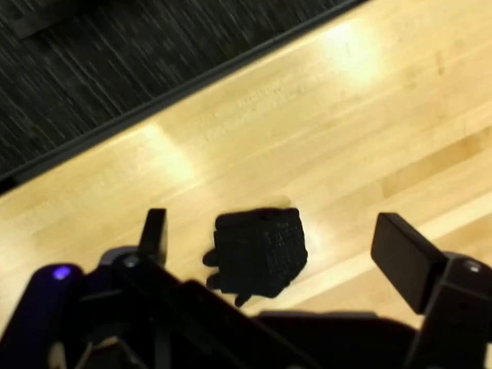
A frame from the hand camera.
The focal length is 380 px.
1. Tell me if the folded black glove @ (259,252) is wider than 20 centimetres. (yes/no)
no
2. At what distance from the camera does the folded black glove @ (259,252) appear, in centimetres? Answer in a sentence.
The folded black glove @ (259,252) lies at roughly 41.7 centimetres from the camera.
